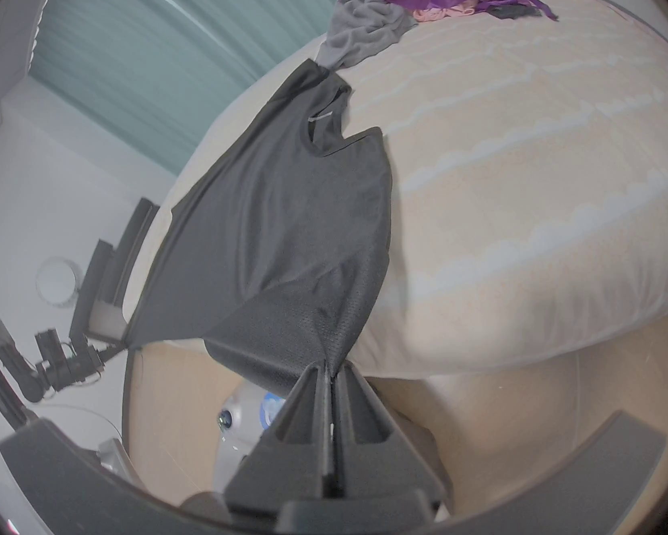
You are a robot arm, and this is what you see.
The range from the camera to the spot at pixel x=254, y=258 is 20.7 cm.
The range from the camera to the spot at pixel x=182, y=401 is 91.1 cm.
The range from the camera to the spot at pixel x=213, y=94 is 125.4 cm.
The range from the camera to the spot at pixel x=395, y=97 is 18.9 cm.
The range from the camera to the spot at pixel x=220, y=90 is 122.9 cm.
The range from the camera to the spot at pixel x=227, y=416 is 35.2 cm.
